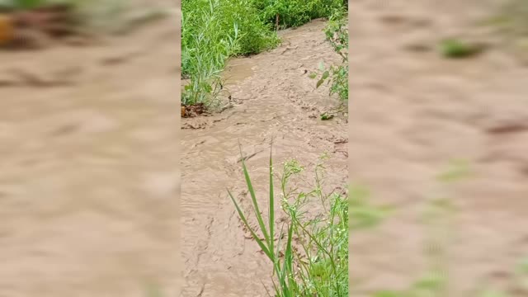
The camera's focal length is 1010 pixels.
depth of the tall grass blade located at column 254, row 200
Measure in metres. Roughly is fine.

3.1

